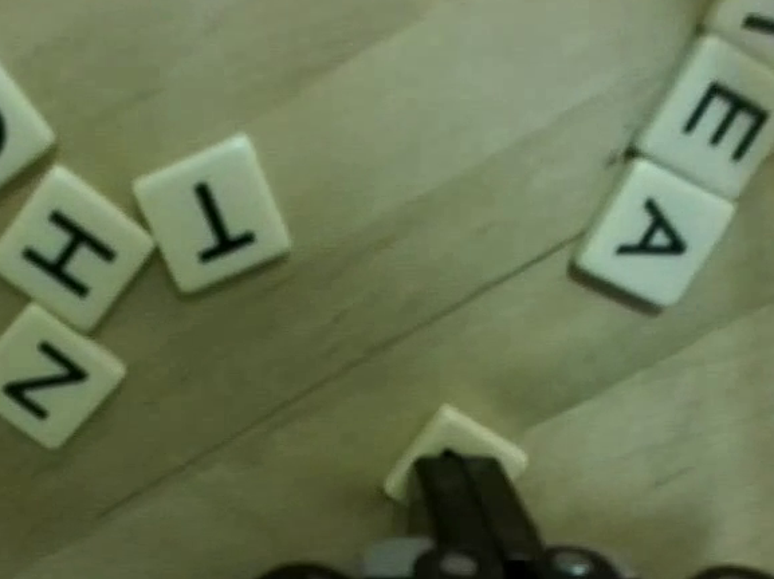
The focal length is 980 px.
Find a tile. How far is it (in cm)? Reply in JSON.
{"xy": [204, 197], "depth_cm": 14.6}
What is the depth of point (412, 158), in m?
0.15
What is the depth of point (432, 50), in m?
0.14
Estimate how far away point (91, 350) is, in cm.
15.5
